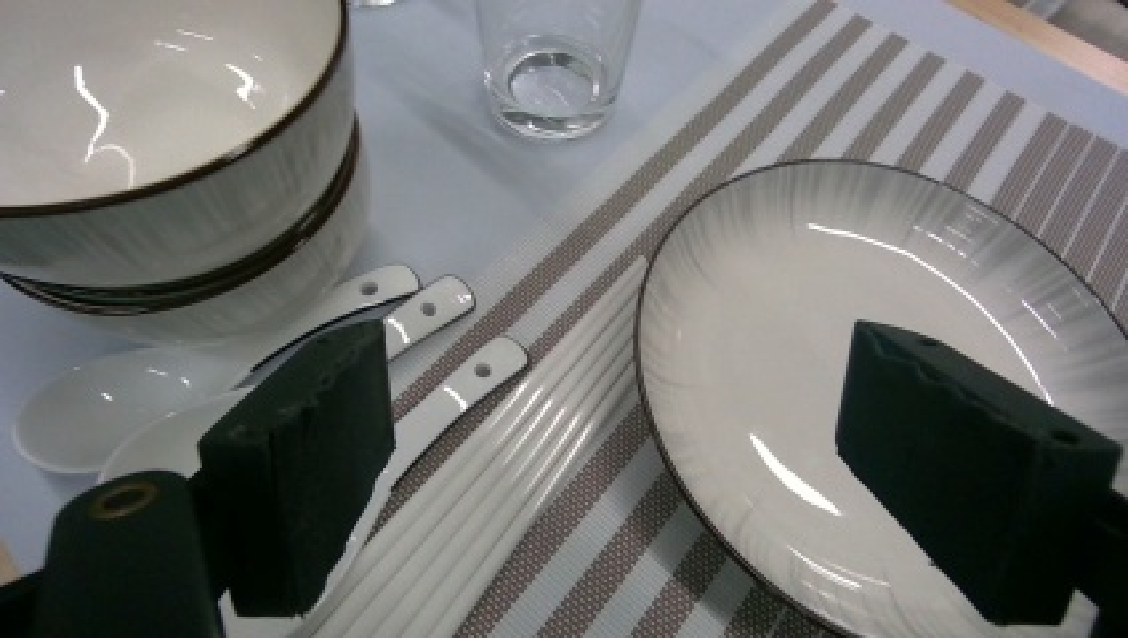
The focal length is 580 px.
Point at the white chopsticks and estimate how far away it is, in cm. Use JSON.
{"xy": [509, 453], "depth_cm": 20.3}
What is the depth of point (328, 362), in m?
0.08
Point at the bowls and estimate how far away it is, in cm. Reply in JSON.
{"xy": [163, 160], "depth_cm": 18.4}
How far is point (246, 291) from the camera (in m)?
0.17
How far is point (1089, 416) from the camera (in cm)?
20.7
